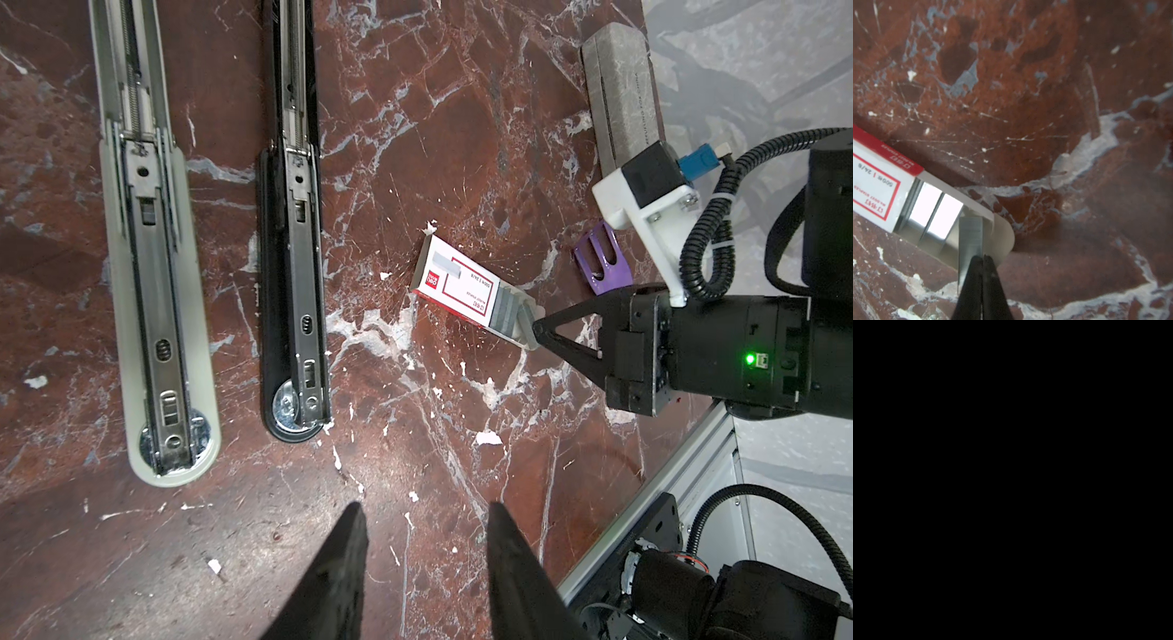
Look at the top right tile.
From the camera, how far is the surface at <969, 29>, in cm? Number only. 7.3
Depth reading at the desk at <1006, 83>, in cm? Number only. 7.9
If you measured from the camera, would the surface at <943, 190> or the surface at <963, 296> be closer? surface at <963, 296>
Does the surface at <980, 57> lie beyond 4.2 centimeters of the camera? Yes
i need the depth for the surface at <1167, 240>
In cm, please. Number only. 10.0
What's the z-distance of the surface at <996, 257> from the camera, in cm? Number only. 9.7
Less than 6 centimeters between the lens and the surface at <1097, 198>? No
